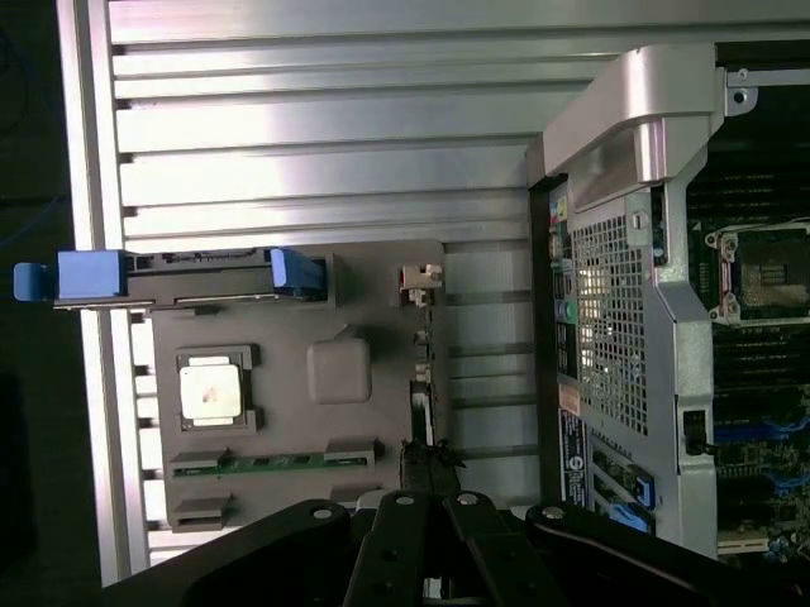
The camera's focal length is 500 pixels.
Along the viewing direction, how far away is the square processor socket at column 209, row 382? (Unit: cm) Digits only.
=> 35.5
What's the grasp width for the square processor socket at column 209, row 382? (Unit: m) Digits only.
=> 0.042
